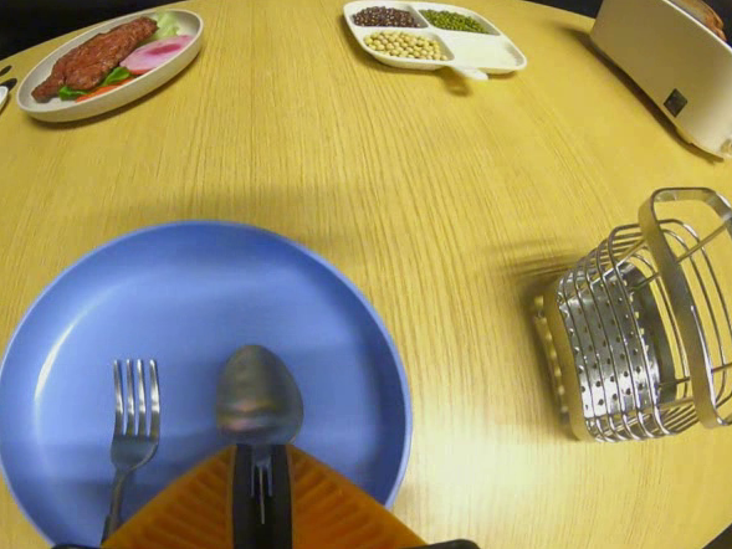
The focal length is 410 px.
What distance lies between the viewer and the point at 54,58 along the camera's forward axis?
29.6cm

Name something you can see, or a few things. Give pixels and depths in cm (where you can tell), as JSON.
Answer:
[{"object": "white toaster", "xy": [682, 63]}, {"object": "round blue plate", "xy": [108, 326], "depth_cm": 18.4}, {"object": "spoon", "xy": [259, 398], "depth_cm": 16.3}, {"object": "metal fork", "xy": [133, 425], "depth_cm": 16.3}, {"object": "wire cutlery holder", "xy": [659, 316]}]

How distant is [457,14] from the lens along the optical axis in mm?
352

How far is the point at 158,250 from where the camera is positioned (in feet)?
0.64

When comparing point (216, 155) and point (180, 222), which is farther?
point (216, 155)

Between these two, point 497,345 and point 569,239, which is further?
point 569,239

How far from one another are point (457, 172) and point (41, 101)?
391 mm

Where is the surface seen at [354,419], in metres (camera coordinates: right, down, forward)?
(-0.003, 0.074, 0.172)

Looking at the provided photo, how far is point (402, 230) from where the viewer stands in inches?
9.12

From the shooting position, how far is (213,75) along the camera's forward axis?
0.975ft

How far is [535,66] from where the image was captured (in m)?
0.33

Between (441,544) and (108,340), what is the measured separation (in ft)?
0.63

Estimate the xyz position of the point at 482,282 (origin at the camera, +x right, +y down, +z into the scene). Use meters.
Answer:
(0.065, 0.004, 0.220)

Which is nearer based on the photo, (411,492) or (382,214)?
(411,492)

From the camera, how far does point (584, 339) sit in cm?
17.3

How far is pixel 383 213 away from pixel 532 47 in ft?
1.04

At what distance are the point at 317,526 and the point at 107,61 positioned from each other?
1.407 ft

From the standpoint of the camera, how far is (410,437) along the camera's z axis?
5.94 inches
